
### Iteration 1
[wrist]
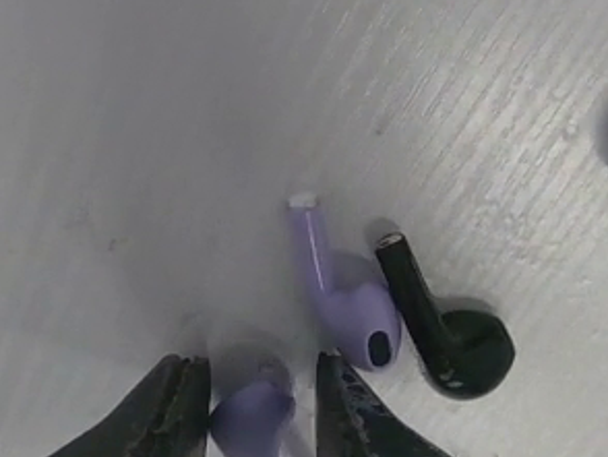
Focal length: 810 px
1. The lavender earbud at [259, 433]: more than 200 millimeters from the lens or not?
No
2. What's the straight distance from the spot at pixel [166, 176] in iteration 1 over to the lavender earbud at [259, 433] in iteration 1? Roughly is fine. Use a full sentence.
The direct distance between the spot at pixel [166, 176] in iteration 1 and the lavender earbud at [259, 433] in iteration 1 works out to 49 millimeters.
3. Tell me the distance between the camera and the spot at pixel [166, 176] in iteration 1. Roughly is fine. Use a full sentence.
The spot at pixel [166, 176] in iteration 1 lies at roughly 135 millimeters from the camera.

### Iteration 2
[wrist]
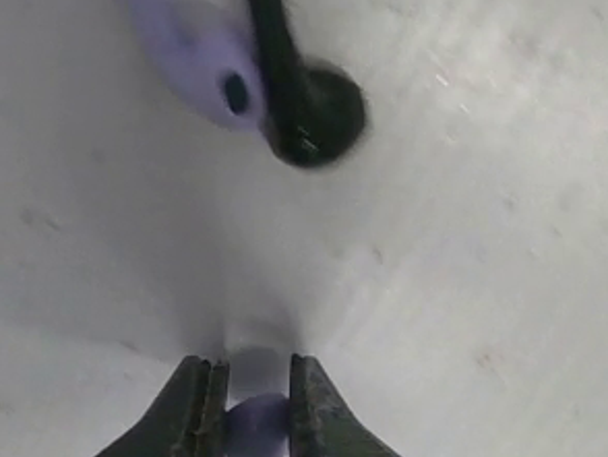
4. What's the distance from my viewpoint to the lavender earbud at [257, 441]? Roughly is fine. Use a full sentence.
Seen from the camera, the lavender earbud at [257, 441] lies at a depth of 147 millimeters.

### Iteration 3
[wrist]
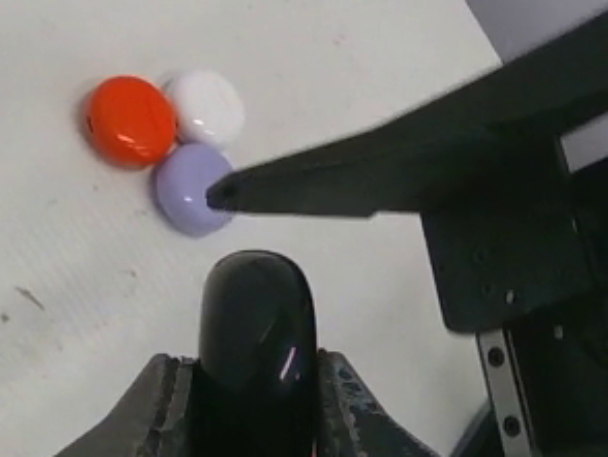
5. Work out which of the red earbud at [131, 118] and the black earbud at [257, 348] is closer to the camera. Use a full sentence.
Comparing the red earbud at [131, 118] with the black earbud at [257, 348], the nearer to the camera is the black earbud.
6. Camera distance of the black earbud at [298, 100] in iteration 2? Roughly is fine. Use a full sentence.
Seen from the camera, the black earbud at [298, 100] in iteration 2 lies at a depth of 123 millimeters.
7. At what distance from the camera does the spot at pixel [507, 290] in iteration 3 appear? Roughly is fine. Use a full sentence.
The camera depth at the spot at pixel [507, 290] in iteration 3 is 226 millimeters.
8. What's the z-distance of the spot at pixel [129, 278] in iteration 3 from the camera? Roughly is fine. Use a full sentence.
The distance from the camera to the spot at pixel [129, 278] in iteration 3 comes out to 406 millimeters.
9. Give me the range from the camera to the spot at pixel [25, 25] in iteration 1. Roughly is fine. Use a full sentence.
Relative to the camera, the spot at pixel [25, 25] in iteration 1 sits at a depth of 125 millimeters.
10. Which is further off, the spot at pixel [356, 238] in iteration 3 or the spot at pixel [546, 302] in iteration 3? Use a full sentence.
Seen from the camera, of the spot at pixel [356, 238] in iteration 3 and the spot at pixel [546, 302] in iteration 3 the further one is the spot at pixel [356, 238] in iteration 3.
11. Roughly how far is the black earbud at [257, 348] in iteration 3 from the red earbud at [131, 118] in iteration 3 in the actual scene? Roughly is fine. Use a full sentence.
The estimated distance from the red earbud at [131, 118] in iteration 3 to the black earbud at [257, 348] in iteration 3 is 305 millimeters.
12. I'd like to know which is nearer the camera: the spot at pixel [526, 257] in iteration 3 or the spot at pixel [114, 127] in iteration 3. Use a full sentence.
Of the spot at pixel [526, 257] in iteration 3 and the spot at pixel [114, 127] in iteration 3, the one in front from the camera's view is the spot at pixel [526, 257] in iteration 3.
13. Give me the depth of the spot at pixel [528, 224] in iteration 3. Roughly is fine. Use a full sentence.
From where the picture was taken, the spot at pixel [528, 224] in iteration 3 is about 222 millimeters away.
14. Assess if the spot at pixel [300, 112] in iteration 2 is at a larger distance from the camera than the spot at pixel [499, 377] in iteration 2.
No
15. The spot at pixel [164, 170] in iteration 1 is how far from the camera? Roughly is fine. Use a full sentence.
From where the picture was taken, the spot at pixel [164, 170] in iteration 1 is about 135 millimeters away.
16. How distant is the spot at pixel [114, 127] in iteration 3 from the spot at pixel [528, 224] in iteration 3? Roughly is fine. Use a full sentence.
The estimated distance from the spot at pixel [114, 127] in iteration 3 to the spot at pixel [528, 224] in iteration 3 is 248 millimeters.
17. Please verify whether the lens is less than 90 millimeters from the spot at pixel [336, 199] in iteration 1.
No
